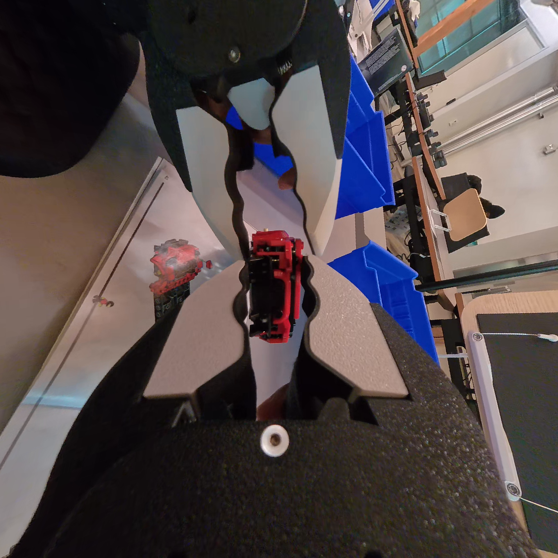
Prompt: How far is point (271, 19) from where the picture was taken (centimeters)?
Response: The camera is 9.9 centimeters from point (271, 19).

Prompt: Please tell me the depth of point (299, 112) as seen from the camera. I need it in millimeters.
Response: Around 113 millimeters.

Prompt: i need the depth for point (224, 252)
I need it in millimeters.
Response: Close to 234 millimeters.

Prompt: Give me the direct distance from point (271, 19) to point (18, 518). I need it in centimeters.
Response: The distance is about 25.3 centimeters.

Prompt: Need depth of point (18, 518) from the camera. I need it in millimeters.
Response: Depth: 111 millimeters.

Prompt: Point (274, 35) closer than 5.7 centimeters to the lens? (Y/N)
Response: N

